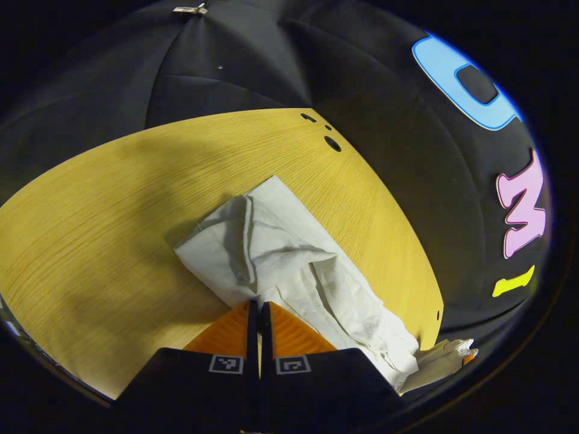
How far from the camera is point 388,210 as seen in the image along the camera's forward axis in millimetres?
468

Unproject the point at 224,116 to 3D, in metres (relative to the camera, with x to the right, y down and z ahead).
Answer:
(-0.090, -0.174, 0.241)

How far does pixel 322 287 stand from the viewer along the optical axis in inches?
7.14

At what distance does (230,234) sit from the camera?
14.6 cm

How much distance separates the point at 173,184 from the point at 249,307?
13.3 centimetres

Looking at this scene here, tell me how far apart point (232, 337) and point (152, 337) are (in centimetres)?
6.7

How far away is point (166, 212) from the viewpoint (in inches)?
5.23

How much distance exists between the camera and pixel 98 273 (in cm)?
7.8

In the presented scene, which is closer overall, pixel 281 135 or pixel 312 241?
pixel 312 241

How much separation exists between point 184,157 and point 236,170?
60 millimetres

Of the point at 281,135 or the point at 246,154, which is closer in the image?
the point at 246,154

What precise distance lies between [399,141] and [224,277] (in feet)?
1.765

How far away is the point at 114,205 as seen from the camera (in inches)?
4.15

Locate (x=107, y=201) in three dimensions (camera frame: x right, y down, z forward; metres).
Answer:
(-0.142, -0.015, 0.102)

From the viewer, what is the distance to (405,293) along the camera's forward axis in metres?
0.342

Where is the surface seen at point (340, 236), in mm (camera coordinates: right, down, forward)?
(72, 31, 264)

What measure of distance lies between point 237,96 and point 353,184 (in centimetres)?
45.8

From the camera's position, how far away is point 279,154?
27.0 centimetres

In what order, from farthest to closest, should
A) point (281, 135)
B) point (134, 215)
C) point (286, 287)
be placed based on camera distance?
point (281, 135), point (286, 287), point (134, 215)

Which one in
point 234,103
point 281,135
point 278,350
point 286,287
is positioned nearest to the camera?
point 278,350

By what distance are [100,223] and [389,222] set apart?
0.516 meters

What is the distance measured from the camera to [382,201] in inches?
18.18

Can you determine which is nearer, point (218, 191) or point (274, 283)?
point (274, 283)
